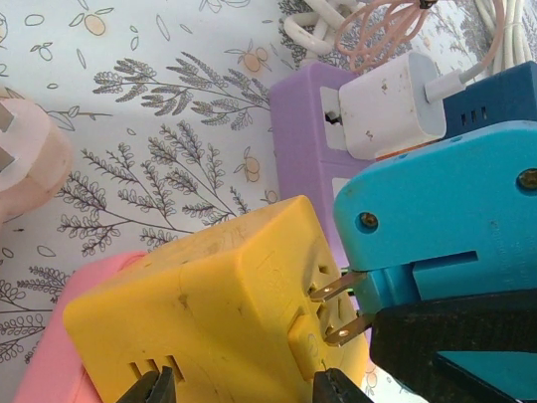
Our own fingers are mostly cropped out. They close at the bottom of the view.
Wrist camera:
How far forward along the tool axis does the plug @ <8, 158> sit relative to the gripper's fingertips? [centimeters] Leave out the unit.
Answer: 5.6
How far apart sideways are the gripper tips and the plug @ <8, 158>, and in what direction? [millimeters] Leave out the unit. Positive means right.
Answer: -72
